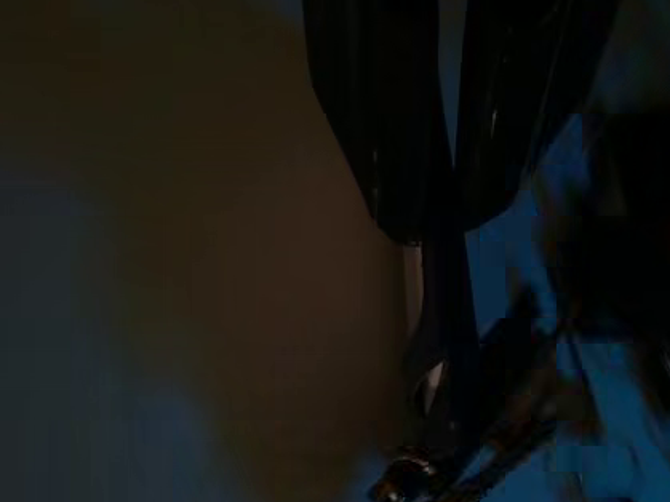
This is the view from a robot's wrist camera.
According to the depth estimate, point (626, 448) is 6 in from the camera.
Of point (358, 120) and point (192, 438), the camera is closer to point (358, 120).
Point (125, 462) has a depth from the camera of 5 in.
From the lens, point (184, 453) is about 5 in away.
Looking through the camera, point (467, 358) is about 3 in away.
